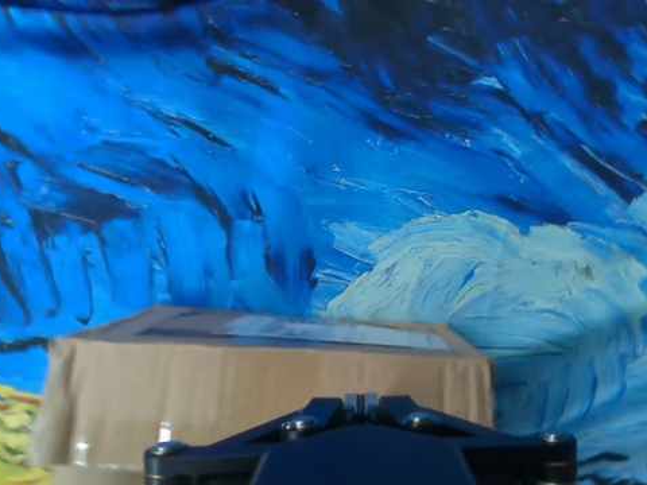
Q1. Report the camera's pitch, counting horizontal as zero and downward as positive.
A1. roughly 86°

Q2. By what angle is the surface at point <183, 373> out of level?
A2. roughly 13°

